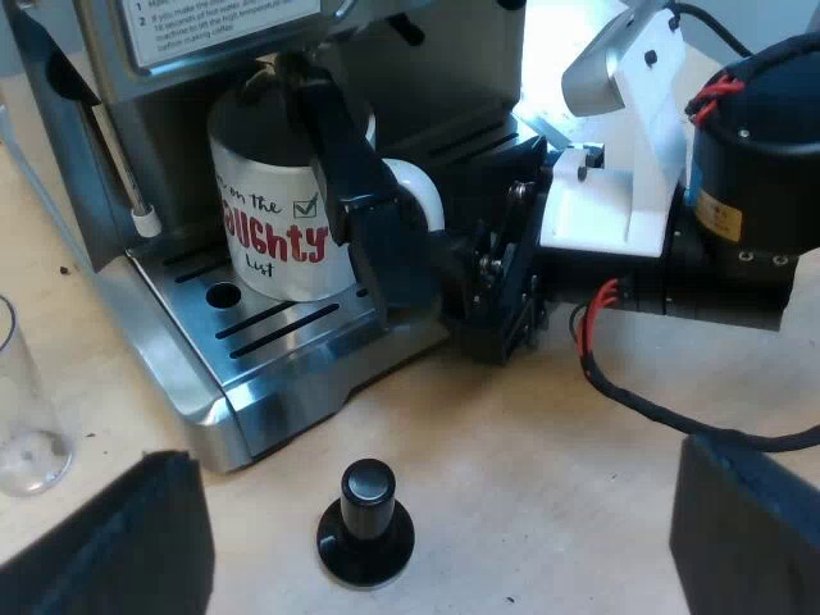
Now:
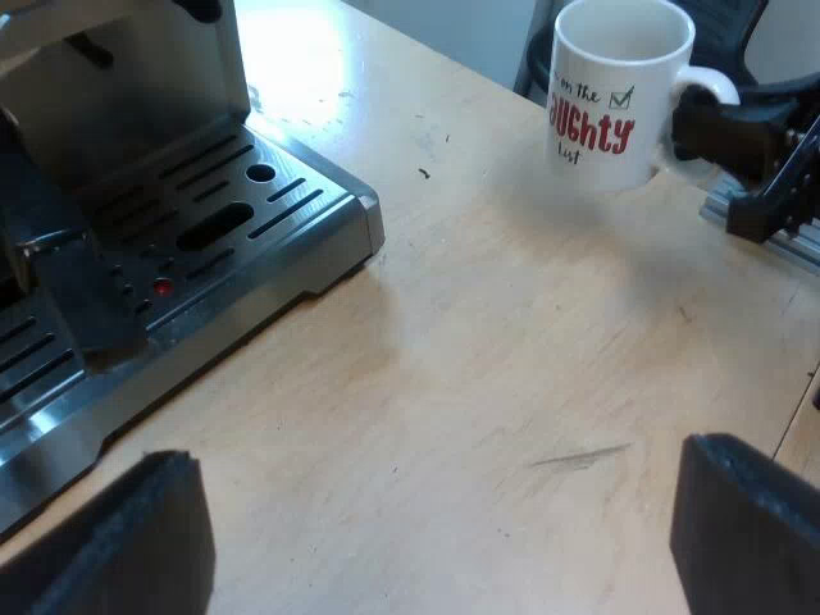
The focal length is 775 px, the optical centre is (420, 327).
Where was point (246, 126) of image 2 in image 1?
[513, 114]
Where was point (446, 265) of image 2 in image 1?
hidden
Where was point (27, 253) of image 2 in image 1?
[347, 208]
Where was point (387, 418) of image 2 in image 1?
[611, 423]
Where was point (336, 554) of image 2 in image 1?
[545, 545]
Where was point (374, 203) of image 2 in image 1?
hidden
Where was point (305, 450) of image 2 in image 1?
[526, 438]
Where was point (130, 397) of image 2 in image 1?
[378, 356]
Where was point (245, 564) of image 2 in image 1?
[458, 534]
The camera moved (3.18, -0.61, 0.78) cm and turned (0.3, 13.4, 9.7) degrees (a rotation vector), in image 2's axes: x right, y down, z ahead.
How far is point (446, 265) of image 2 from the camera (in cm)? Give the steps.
Match in image 1: hidden, so can't triangulate
Depth by eye ≈ 56.3 cm
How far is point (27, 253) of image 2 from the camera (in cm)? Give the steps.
Match in image 1: (347, 208)
Lens distortion: small
Without the rotation = (347, 208) rotated by (-0.3, -13.4, -9.7) degrees = (137, 236)
Parallax in x = 137 - 27 = 110 px
Pixels from centre = 137 - 420 = -283 px
Depth = (focal length · move right - pixels from centre · move ahead) / parallax = (775 · 3.18 - (-283) · 0.78) / 110 = (2464.5 - (-220.74)) / 110 = 2685.24 / 110 = 24.4 cm
